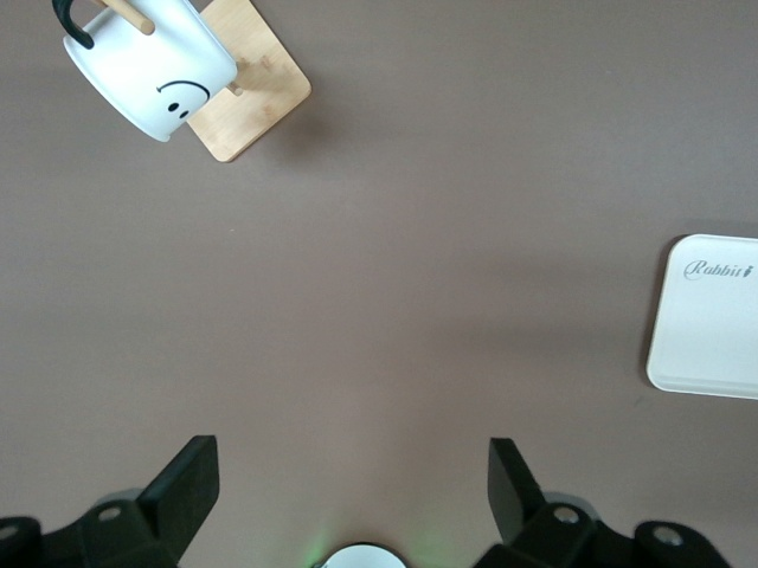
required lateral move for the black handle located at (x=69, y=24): Left.
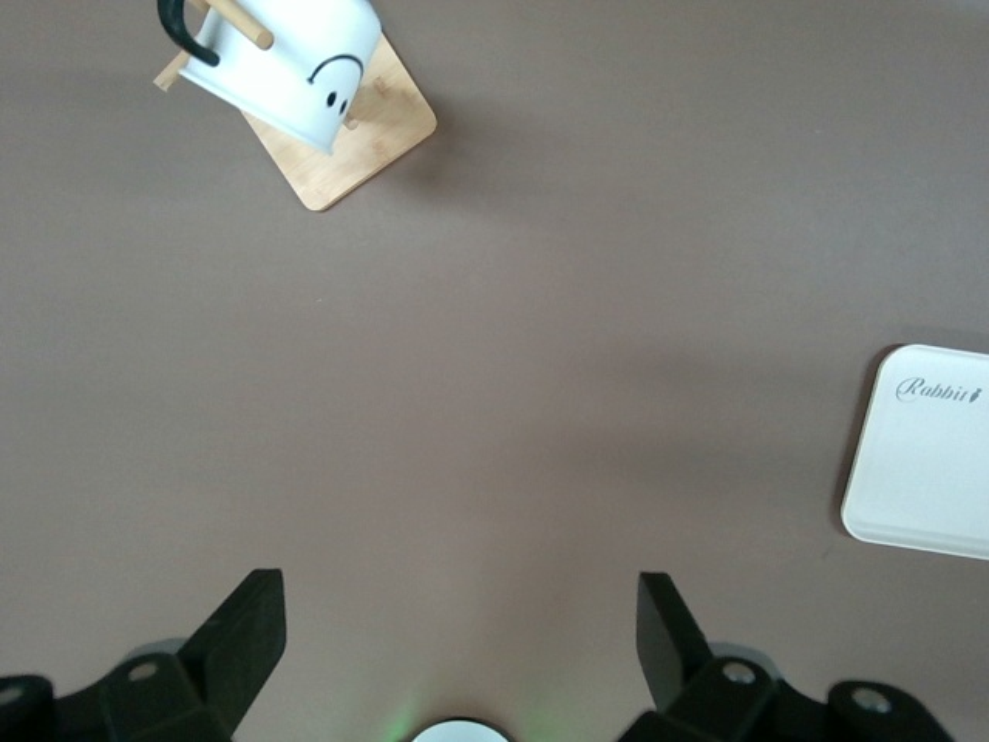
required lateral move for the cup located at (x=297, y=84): Left.
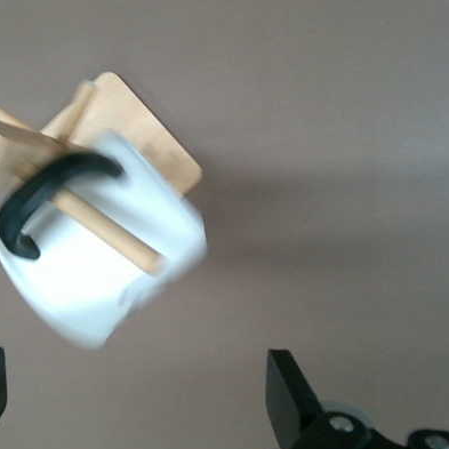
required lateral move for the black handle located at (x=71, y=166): Left.
